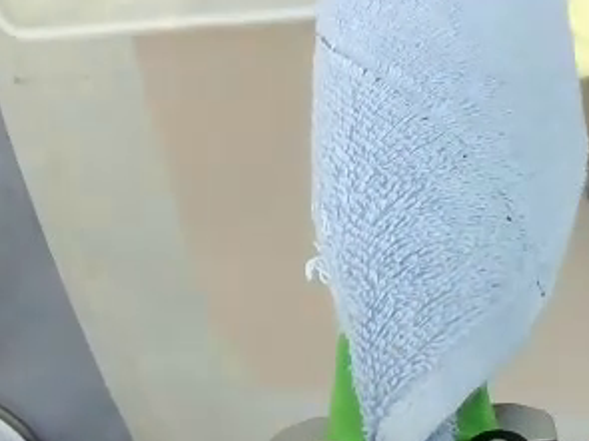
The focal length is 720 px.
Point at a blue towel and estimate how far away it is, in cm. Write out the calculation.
Location: (448, 114)
Opposite edges: (314, 166), (584, 166)
Span in the image = 584 - 314 = 270 px
True span: about 5.5 cm
Distance = focal length * true span / span in the image = 720 * 5.5 / 270 = 14.7 cm
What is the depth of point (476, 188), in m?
0.13
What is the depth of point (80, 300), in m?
2.09
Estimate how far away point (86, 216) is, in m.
1.89
